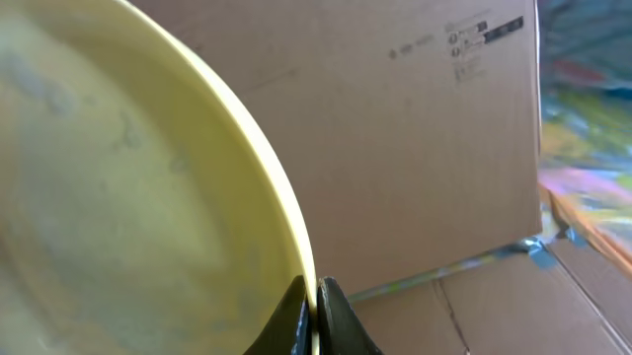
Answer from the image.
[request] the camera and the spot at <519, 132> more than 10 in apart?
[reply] yes
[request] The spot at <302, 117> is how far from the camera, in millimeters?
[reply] 595 mm
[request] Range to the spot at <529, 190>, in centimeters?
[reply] 75.7 cm
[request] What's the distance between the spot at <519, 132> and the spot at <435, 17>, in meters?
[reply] 0.318 m
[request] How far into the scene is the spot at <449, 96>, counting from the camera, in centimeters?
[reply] 59.5 cm
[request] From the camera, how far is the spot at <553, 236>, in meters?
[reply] 0.874 m
